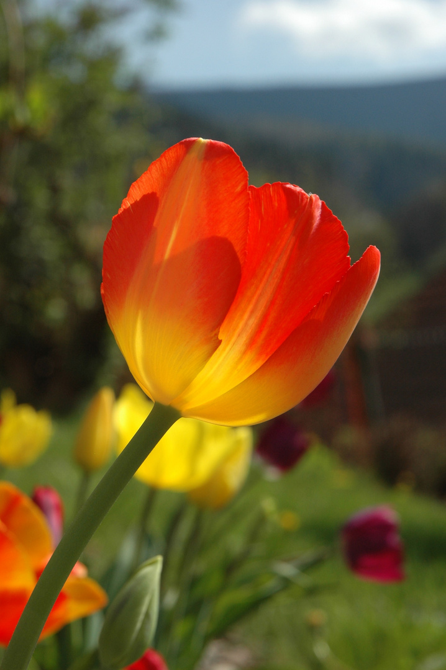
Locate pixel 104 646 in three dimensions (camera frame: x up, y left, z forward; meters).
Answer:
(-0.13, 0.05, 0.25)

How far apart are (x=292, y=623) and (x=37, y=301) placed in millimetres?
5441

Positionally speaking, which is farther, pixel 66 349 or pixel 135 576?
pixel 66 349

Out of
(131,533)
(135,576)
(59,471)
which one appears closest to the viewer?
(135,576)

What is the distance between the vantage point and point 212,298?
0.69 feet

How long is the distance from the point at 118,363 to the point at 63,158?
386 centimetres

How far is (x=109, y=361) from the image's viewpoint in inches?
223

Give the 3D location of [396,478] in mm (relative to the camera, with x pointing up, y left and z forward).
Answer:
(-1090, -1316, 4555)

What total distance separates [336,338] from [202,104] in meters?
29.0

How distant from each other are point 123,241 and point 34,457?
1.72ft

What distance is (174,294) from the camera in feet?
0.69

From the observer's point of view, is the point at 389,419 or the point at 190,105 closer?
the point at 389,419

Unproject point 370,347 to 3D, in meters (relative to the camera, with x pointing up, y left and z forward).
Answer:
(-0.11, -1.34, 5.45)

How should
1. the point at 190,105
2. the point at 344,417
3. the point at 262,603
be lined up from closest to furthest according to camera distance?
the point at 262,603, the point at 344,417, the point at 190,105

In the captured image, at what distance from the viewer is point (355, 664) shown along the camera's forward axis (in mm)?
1295

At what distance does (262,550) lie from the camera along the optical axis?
108 centimetres

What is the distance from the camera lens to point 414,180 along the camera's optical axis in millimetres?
21016

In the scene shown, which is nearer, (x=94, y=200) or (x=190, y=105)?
(x=94, y=200)

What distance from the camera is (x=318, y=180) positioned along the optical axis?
17.9m

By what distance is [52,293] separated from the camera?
6586 millimetres

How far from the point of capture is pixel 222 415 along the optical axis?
0.22m

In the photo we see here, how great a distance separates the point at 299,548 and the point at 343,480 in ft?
5.79

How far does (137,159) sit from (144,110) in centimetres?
97
